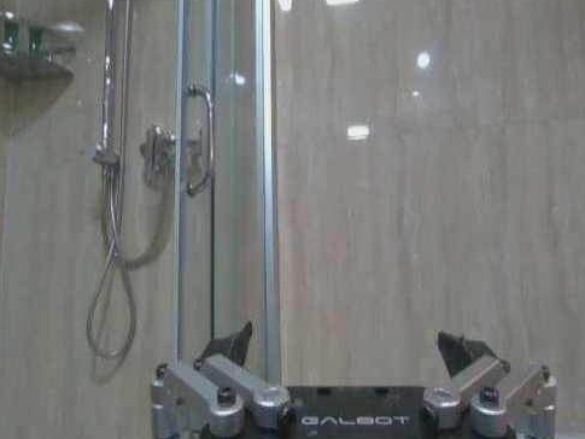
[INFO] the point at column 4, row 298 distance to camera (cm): 118.8
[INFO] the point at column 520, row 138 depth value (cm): 101.3
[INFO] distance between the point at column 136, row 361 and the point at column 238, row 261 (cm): 41.8
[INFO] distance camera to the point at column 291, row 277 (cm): 109.7
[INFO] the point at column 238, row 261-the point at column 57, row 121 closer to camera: point at column 238, row 261
